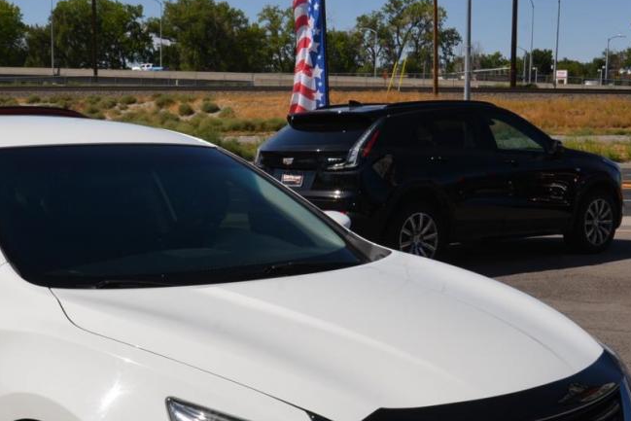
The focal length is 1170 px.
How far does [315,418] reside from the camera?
9.65 feet

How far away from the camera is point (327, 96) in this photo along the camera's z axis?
68.8ft

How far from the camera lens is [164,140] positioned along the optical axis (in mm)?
4925

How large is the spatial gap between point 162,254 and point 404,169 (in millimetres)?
7456

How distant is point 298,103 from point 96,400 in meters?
18.0

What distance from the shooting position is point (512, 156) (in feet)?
40.4

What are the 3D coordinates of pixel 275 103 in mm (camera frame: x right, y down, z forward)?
(-2116, -5557, 61456)

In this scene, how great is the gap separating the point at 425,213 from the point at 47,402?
8586 millimetres

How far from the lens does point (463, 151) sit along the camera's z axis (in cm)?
1197

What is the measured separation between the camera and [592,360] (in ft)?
11.9

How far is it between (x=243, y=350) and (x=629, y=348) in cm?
539

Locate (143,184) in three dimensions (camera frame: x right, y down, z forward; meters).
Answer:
(-0.66, -0.10, 4.44)

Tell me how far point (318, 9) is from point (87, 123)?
650 inches

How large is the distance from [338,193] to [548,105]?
44.3m

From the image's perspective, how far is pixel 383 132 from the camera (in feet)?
37.5

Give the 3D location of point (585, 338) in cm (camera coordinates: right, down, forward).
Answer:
(89, 43, 389)

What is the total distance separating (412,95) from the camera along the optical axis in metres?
63.3

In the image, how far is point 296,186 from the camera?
11268 mm
